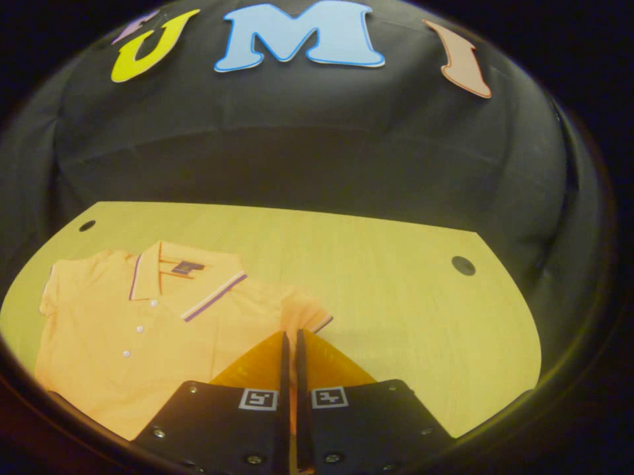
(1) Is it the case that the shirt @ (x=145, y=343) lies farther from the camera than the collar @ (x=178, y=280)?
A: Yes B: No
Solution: B
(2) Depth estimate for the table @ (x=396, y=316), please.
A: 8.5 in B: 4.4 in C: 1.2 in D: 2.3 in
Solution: A
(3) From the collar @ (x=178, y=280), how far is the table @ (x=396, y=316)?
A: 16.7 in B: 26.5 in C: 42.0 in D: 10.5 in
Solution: D
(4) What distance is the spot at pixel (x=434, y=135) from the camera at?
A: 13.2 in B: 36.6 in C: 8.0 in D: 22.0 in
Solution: A
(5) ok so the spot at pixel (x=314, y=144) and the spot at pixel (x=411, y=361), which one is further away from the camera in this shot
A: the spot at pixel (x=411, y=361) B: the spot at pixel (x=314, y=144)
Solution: B
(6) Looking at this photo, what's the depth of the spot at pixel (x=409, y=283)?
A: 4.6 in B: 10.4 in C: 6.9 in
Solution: B
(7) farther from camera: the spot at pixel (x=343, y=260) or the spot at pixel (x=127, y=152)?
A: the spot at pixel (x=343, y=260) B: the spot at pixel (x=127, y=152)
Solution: B
